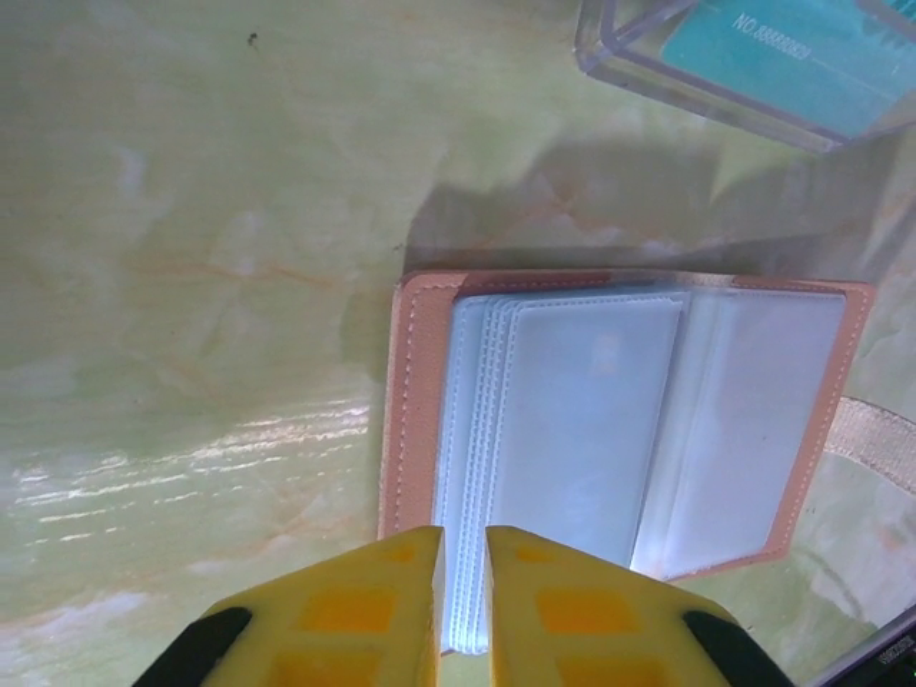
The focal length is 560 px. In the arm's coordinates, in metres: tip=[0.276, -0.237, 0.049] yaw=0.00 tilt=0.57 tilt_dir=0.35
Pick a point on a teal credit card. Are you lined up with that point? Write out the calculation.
Teal credit card: at (832, 63)
Where the gripper would land: (389, 440)
Error right in the image ~ 0.116 m
Error up in the image ~ 0.080 m
Image right, in the arm's axes = (cos(yaw), sin(yaw)) = (cos(0.00), sin(0.00)) = (1.000, 0.000)
Image up, in the arm's axes = (-sin(yaw), cos(yaw)) = (0.000, 1.000)
Move = error right * image right + error up * image up = 0.116 * (1.000, 0.000) + 0.080 * (0.000, 1.000) = (0.116, 0.080) m
Target = tip + move = (0.276, -0.237) + (0.116, 0.080) = (0.392, -0.157) m
Distance to move = sqrt(0.116**2 + 0.080**2) = 0.141 m
Lined up (within 0.02 m)? 0.141 >= 0.02, so no
